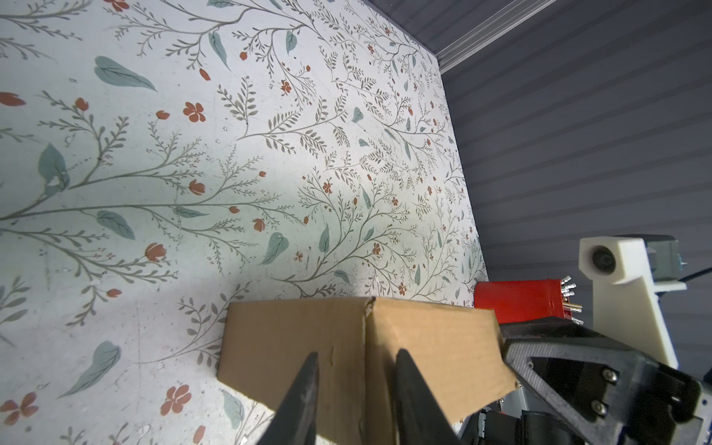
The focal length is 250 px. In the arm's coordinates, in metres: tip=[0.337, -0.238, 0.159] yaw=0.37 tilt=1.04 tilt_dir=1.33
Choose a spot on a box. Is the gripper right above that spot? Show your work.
Box: at (293, 339)
Spot straight below the gripper: (354, 367)
Error right in the picture ≈ 0.003 m
Error up in the picture ≈ 0.007 m
Picture right, in the arm's axes = (cos(yaw), sin(yaw)) = (cos(0.37), sin(0.37)) = (0.932, 0.362)
Picture up, in the arm's axes = (-sin(yaw), cos(yaw)) = (-0.362, 0.932)
Move = error right × picture right + error up × picture up = 0.003 × (0.932, 0.362) + 0.007 × (-0.362, 0.932) = (0.000, 0.008) m
New position = tip + move = (0.337, -0.238) + (0.000, 0.008) = (0.337, -0.230) m
Distance to move = √(0.000² + 0.008²) = 0.008 m
Lined up (within 0.02 m)? 0.008 < 0.02, so yes
